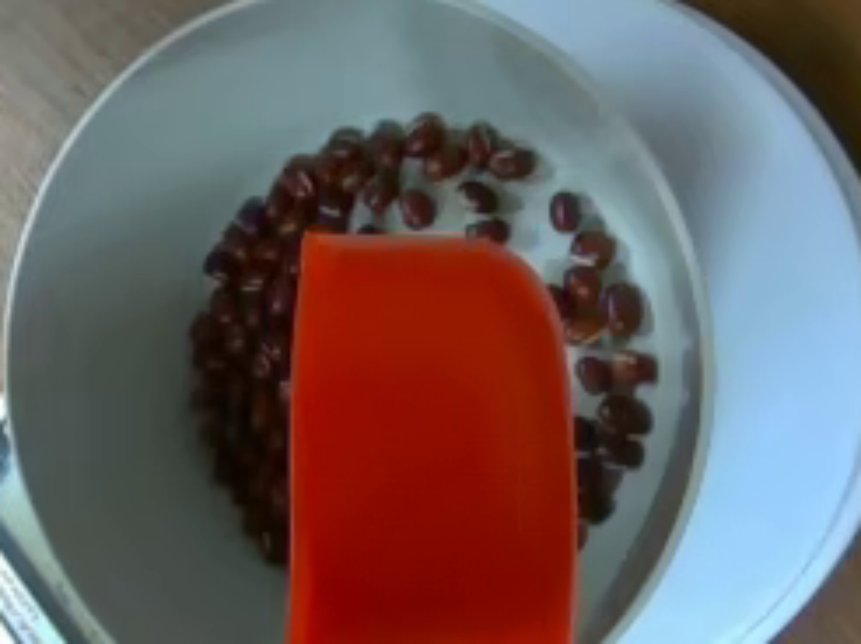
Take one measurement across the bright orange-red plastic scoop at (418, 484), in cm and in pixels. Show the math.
Real size ≈ 2.9 cm
Edge pixels: (290, 483), (570, 487)
Size in pixels = sqrt((570 - 290)^2 + (487 - 483)^2) = 280 px
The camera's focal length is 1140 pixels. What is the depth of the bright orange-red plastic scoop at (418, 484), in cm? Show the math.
Distance = focal length * real size / size in pixels = 1140 * 2.9 / 280 = 11.8 cm
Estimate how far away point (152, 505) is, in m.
0.221
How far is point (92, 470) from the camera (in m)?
0.213
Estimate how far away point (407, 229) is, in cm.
21.3
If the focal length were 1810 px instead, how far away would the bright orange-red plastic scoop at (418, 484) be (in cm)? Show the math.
Distance = focal length * real size / size in pixels = 1810 * 2.9 / 280 = 18.7 cm
